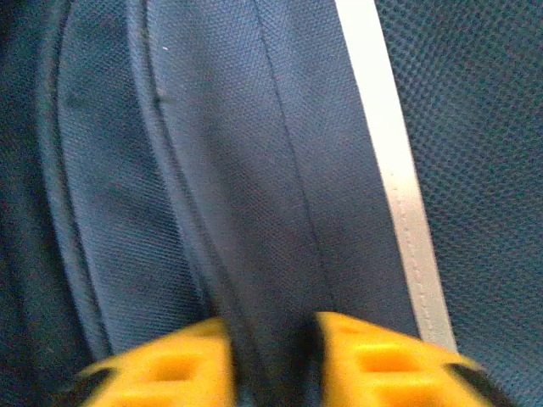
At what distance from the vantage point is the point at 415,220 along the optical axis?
3.99 inches

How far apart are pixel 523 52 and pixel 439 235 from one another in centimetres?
5.5

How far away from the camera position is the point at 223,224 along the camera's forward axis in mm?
84

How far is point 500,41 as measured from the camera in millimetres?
89

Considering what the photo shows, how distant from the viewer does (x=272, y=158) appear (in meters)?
0.10

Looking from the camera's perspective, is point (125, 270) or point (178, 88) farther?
point (125, 270)

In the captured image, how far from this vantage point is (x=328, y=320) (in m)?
0.08

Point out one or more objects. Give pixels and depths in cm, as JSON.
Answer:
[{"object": "backpack", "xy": [280, 127], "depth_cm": 9.5}]

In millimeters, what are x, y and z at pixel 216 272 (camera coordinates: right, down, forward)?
(-14, 17, 80)

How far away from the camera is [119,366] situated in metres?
0.06

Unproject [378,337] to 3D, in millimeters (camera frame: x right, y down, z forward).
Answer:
(23, 30, 73)

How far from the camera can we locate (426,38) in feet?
0.30

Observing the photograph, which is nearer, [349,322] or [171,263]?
[349,322]

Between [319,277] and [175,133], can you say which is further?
[319,277]

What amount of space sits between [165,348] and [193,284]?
3.3 centimetres

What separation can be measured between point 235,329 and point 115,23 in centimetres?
9.3

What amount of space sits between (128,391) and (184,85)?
6.7cm

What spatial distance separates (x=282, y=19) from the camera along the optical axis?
0.09 metres
